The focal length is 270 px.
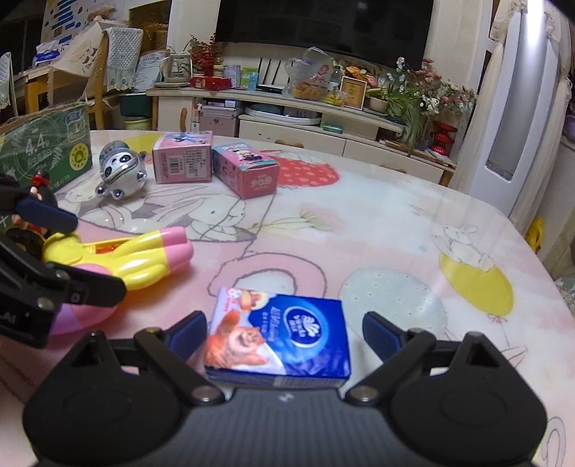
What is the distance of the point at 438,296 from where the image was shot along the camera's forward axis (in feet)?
0.65

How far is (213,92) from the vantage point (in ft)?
3.68

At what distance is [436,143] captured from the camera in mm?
1216

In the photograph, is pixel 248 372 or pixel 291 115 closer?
pixel 248 372

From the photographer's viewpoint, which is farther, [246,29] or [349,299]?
[246,29]

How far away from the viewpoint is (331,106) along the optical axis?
111.4 cm

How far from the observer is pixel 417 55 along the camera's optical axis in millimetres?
998

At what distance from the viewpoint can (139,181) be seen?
0.774 feet

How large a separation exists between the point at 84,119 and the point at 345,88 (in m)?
1.23

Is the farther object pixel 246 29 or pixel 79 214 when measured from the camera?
pixel 246 29

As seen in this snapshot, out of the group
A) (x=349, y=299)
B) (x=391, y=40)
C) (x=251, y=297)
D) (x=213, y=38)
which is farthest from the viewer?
(x=213, y=38)

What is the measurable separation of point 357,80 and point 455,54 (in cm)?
64.4

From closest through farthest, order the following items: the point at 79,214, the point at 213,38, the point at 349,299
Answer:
the point at 349,299, the point at 79,214, the point at 213,38

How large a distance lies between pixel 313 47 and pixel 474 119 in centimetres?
84.6

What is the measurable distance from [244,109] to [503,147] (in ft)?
4.26

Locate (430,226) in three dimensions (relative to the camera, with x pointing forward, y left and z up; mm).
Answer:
(291, -174, 31)

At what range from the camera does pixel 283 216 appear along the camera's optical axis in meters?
0.26

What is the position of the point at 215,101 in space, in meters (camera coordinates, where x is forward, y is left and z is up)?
(1.178, 0.369, 0.774)

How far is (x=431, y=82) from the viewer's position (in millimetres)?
1041

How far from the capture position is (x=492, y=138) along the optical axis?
2.942ft

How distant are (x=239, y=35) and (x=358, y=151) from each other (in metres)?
0.95

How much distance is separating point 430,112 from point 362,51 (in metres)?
0.48

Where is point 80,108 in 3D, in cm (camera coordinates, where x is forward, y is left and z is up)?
(22.8, 26.6, 18.5)
